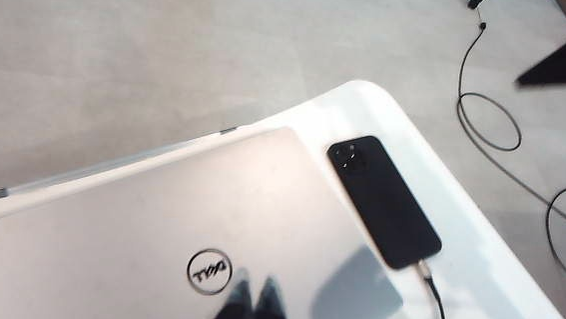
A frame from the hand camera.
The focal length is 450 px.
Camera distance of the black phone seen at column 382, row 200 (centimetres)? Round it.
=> Approximately 53cm
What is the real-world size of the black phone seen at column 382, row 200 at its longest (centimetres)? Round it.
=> Approximately 16cm
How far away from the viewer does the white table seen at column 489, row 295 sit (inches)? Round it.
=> Approximately 20in
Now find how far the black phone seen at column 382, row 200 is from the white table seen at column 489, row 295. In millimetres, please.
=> Approximately 158mm
